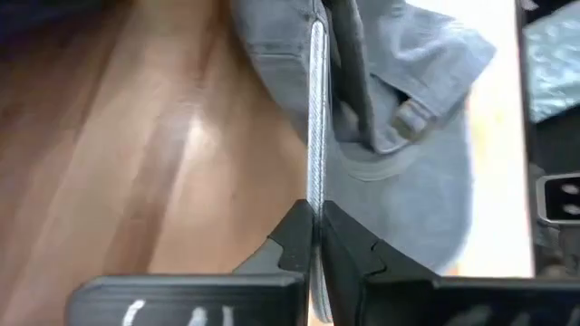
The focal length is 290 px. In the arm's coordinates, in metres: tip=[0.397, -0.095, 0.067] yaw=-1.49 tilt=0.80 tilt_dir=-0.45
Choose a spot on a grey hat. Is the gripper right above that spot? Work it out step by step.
Grey hat: pixel (390, 152)
Where the gripper would land: (259, 231)
Error right in the picture ≈ 0.077 m
Error up in the picture ≈ 0.050 m
Picture right, in the arm's axes = (cos(yaw), sin(yaw)) = (cos(-1.49), sin(-1.49)) = (0.081, -0.997)
Picture up, in the arm's axes = (-sin(yaw), cos(yaw)) = (0.997, 0.081)
Move = error right × picture right + error up × picture up = 0.077 × (0.081, -0.997) + 0.050 × (0.997, 0.081) = (0.056, -0.073) m
Target = tip + move = (0.397, -0.095) + (0.056, -0.073) = (0.453, -0.168) m
Distance to move = √(0.056² + (-0.073)²) = 0.092 m
Lined up (within 0.02 m)? 0.092 ≥ 0.02, so no
